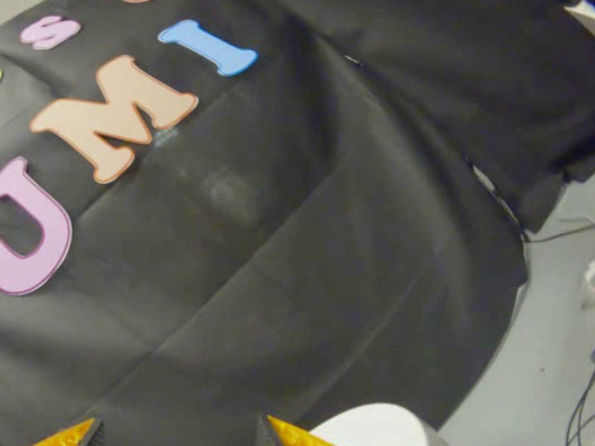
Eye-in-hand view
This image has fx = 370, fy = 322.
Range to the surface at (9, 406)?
The estimated depth of the surface at (9, 406) from the camera is 49 centimetres.
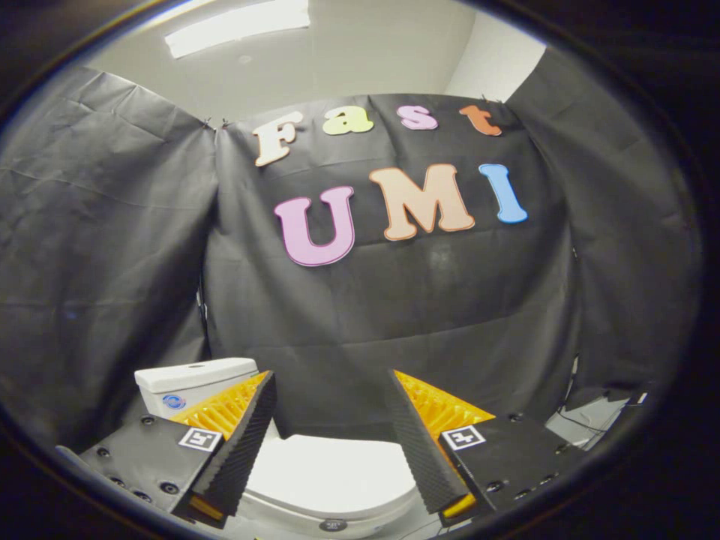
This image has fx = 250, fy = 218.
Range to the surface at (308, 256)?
The estimated depth of the surface at (308, 256) from the camera is 82 centimetres.
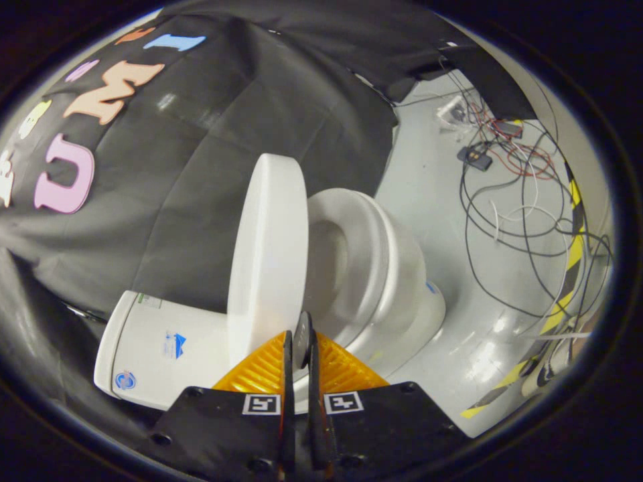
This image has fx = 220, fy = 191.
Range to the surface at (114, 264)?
The estimated depth of the surface at (114, 264) from the camera is 46 centimetres.
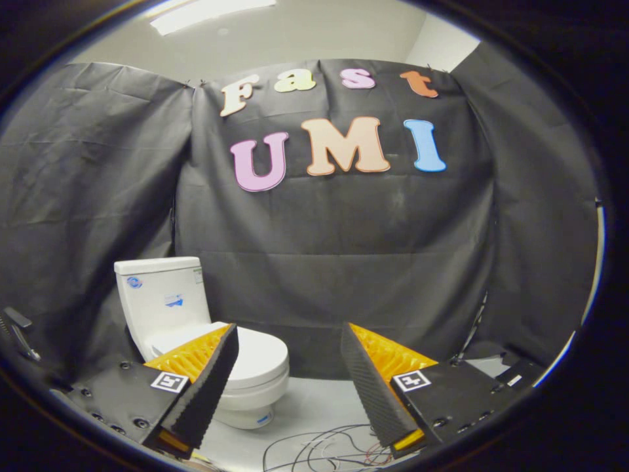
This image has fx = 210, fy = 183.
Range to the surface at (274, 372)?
The estimated depth of the surface at (274, 372) from the camera is 45 centimetres.
